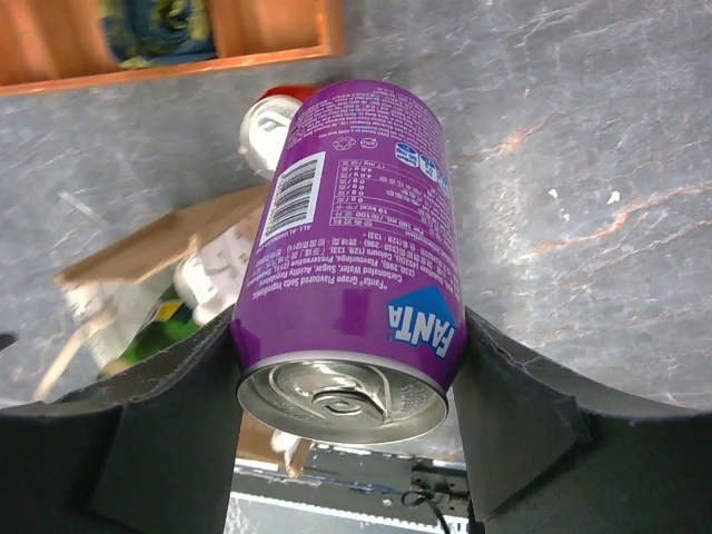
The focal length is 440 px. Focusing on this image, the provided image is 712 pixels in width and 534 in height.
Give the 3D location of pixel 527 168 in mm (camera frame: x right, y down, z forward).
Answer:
(145, -84, 364)

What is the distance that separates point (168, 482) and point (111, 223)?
0.488 m

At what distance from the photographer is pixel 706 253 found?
0.356 m

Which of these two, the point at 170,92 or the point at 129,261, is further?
the point at 170,92

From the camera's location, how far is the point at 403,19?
342mm

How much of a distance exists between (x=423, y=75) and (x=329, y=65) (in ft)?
0.263

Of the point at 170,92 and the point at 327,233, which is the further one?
the point at 170,92

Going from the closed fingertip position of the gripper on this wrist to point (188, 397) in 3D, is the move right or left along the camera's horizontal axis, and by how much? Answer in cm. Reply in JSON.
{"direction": "left", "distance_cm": 3.3}

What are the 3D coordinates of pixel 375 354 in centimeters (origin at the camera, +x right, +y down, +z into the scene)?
(0.4, 1.8, 9.2)

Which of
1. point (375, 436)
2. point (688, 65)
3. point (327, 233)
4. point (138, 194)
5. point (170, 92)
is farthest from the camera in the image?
point (138, 194)

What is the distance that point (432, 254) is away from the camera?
0.112 meters

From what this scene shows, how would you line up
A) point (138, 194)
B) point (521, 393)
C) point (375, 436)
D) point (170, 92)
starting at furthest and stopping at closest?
point (138, 194) → point (170, 92) → point (375, 436) → point (521, 393)

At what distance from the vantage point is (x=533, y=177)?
14.40 inches

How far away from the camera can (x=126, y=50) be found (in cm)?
34.5

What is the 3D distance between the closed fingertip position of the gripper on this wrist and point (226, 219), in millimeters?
222

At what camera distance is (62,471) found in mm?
57

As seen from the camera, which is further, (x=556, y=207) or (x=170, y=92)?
(x=170, y=92)

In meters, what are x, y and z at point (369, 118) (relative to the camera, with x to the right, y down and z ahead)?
(0.004, -0.047, 0.136)

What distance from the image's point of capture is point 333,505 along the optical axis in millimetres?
592

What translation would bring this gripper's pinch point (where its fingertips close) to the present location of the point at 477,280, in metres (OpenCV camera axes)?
(0.118, -0.005, 0.265)

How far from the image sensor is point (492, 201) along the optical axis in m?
0.383

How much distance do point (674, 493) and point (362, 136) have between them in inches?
4.35

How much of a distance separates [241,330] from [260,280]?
0.013 m

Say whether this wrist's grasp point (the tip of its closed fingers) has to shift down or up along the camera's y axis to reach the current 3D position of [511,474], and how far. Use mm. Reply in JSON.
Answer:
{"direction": "down", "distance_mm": 22}

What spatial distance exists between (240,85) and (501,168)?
0.244m

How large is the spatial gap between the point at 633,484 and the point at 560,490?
0.018 metres

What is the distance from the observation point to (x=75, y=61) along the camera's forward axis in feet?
1.311
